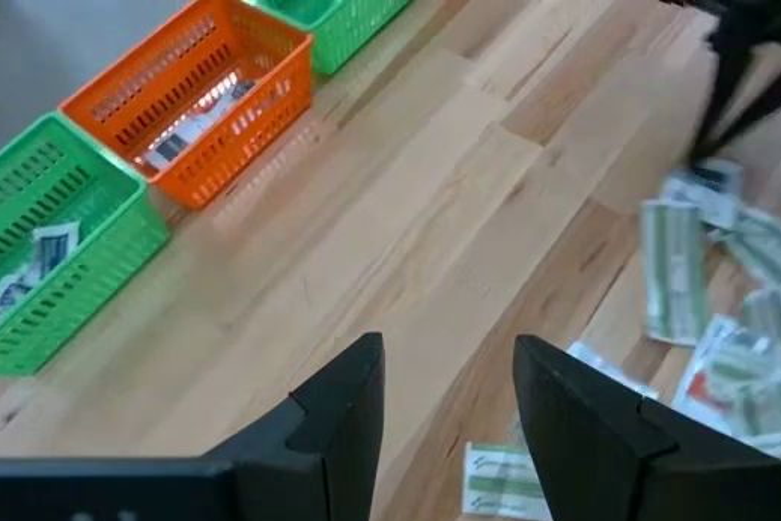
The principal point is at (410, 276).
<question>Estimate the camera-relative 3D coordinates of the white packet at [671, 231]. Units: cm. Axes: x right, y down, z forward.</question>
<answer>(16.4, -2.7, 30.2)</answer>
